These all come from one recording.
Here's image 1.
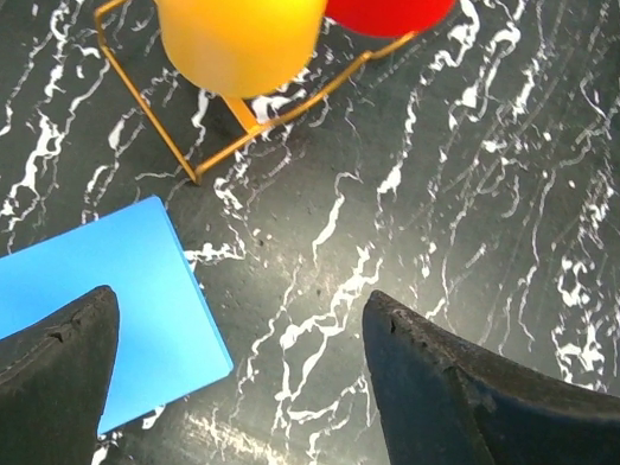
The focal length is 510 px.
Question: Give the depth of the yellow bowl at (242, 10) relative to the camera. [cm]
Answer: 20.1 cm

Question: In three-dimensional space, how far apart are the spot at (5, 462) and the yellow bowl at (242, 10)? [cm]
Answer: 17.8 cm

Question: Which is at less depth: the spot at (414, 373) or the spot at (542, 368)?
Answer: the spot at (414, 373)

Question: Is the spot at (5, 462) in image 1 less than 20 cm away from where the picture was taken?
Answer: yes

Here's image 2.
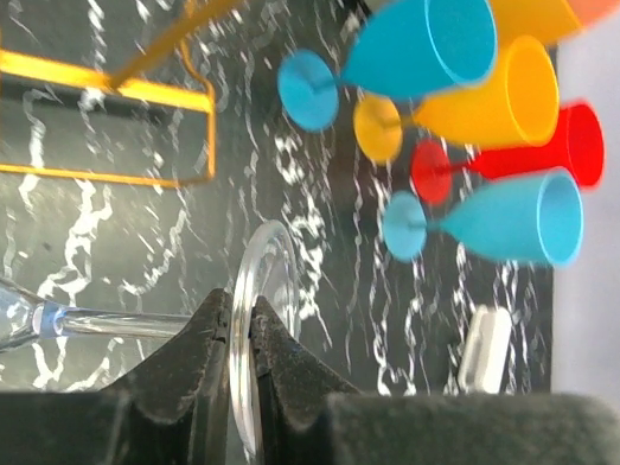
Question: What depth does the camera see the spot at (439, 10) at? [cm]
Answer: 40.6 cm

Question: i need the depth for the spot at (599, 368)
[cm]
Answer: 81.0 cm

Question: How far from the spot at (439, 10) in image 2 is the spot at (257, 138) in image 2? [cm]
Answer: 17.6 cm

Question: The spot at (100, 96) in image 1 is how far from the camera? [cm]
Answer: 42.5 cm

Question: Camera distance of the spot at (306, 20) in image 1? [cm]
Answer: 22.4 cm

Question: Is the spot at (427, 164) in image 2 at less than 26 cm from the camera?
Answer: no

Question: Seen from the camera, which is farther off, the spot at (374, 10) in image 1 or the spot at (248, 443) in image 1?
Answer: the spot at (248, 443) in image 1

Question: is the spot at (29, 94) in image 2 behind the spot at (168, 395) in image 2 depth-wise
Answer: yes

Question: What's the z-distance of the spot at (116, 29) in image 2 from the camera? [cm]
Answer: 37.2 cm

